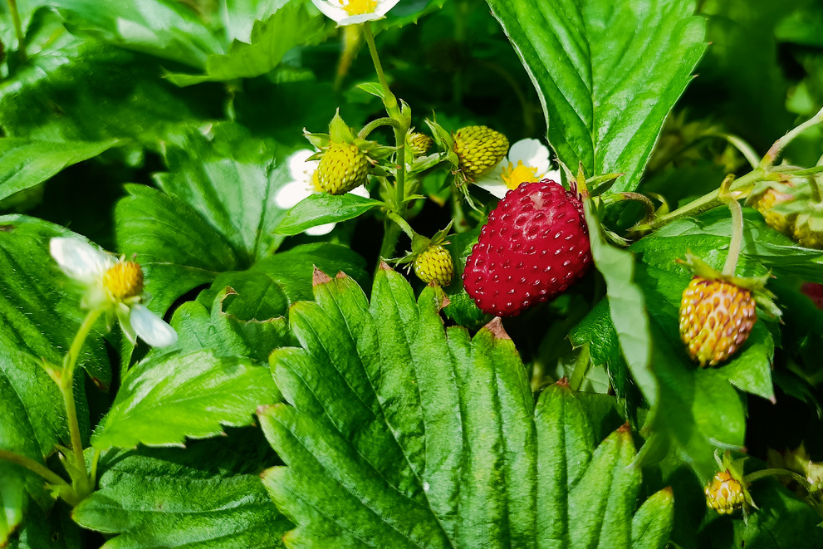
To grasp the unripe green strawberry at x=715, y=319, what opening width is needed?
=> 11 mm
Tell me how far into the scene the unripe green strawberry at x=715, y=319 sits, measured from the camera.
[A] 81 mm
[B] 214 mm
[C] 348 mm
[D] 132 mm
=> D
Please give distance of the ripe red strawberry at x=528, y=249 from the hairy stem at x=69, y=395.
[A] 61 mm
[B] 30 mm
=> A
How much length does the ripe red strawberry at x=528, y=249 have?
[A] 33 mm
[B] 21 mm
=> B
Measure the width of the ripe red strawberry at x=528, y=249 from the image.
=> 15 mm
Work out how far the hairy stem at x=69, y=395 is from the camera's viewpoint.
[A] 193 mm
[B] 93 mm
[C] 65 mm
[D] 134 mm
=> D
